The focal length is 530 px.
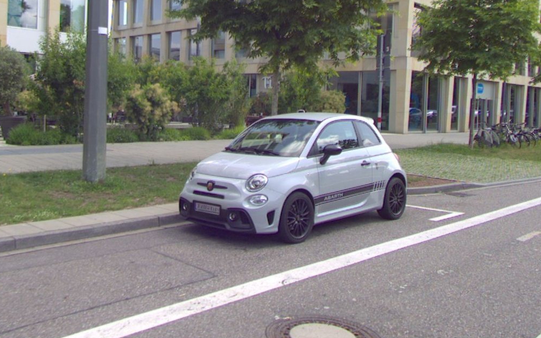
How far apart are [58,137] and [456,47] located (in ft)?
50.1

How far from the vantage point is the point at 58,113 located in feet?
50.9

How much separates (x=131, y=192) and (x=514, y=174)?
9700 millimetres

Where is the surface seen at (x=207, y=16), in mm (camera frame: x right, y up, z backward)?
(-1524, 3560, -12662)

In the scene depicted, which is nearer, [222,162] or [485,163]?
[222,162]

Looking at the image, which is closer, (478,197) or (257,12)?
(478,197)

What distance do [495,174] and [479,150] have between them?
730 centimetres

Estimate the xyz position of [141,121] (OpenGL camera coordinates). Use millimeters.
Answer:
(-4411, 1524, -17816)

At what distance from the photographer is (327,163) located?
6891 mm

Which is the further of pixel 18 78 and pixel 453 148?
pixel 453 148

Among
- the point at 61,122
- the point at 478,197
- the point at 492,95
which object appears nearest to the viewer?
the point at 478,197

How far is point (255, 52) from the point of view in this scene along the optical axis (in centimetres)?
1246

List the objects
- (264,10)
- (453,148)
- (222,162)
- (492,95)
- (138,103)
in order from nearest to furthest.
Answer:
(222,162)
(264,10)
(138,103)
(453,148)
(492,95)

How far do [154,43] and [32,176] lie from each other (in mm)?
39918

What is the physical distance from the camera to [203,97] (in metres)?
19.6

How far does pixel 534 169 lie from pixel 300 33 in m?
7.72

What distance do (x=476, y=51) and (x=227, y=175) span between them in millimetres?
17103

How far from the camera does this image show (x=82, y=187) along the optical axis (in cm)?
923

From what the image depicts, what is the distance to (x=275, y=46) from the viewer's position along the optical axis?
12.2 metres

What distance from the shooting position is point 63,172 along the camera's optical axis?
33.2 feet

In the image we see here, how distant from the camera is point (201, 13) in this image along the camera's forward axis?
41.7 feet

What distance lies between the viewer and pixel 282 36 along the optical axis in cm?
1279

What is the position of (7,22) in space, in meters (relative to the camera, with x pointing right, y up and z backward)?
(-12.83, 6.82, -24.12)
